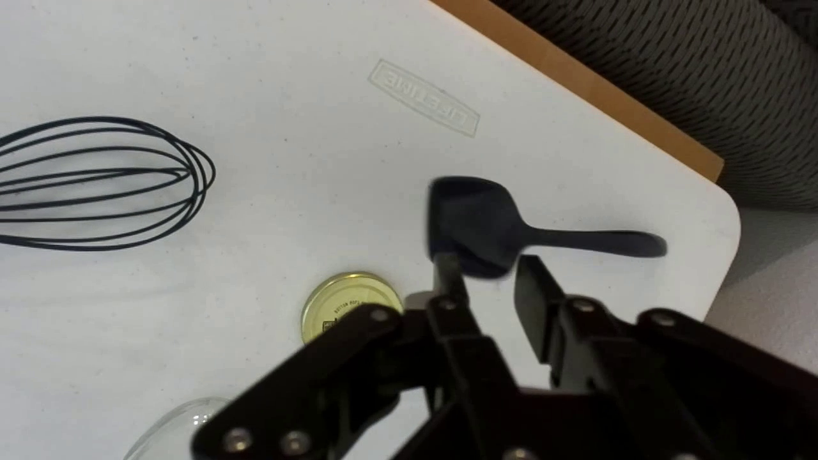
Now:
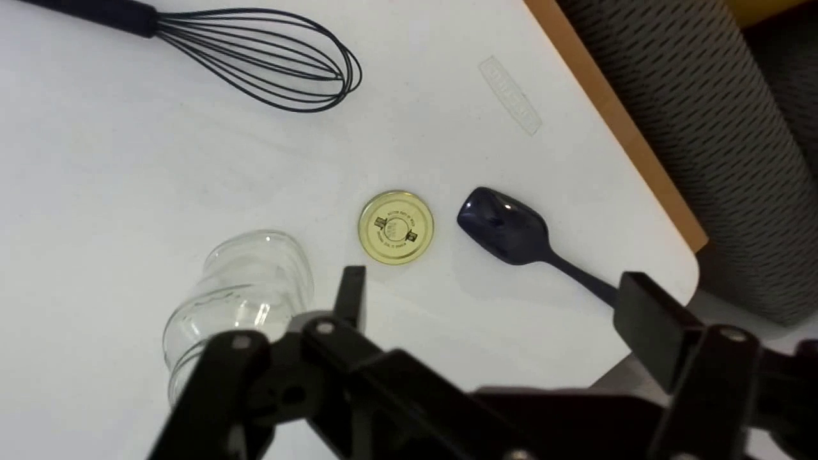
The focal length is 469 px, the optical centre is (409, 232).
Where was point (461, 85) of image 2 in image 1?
[357, 112]
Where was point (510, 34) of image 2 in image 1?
[390, 23]
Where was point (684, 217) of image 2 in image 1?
[688, 148]
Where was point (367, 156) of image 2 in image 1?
[277, 252]
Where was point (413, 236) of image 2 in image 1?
hidden
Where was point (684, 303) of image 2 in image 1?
[733, 248]
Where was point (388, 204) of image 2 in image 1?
[330, 300]
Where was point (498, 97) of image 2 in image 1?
[411, 107]
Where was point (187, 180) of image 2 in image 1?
[47, 390]
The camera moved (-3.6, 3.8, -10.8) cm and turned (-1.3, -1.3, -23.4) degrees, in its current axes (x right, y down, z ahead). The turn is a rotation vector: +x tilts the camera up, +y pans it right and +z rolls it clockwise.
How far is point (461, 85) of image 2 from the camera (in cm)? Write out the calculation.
Same point in image 1: (357, 112)
Lens distortion: small
Corrected for the turn = (357, 112) rotated by (1.3, 1.3, 23.4) degrees = (421, 92)
Disparity in x = 421 - 461 = -40 px
Pixels from centre = 421 - 409 = 12 px
Depth = (focal length * move right - pixels from centre * move ahead) / disparity = (469 * (-3.6) - 12 * (-10.8)) / (-40) = (-1688.4 - (-129.6)) / (-40) = -1558.8 / (-40) = 39.0 cm
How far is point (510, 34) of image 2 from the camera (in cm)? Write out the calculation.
Same point in image 1: (390, 23)
Lens distortion: small
Corrected for the turn = (390, 23) rotated by (1.3, 1.3, 23.4) degrees = (488, 22)
Disparity in x = 488 - 510 = -22 px
Pixels from centre = 488 - 409 = 79 px
Depth = (focal length * move right - pixels from centre * move ahead) / disparity = (469 * (-3.6) - 79 * (-10.8)) / (-22) = (-1688.4 - (-853.2)) / (-22) = -835.2 / (-22) = 38.0 cm
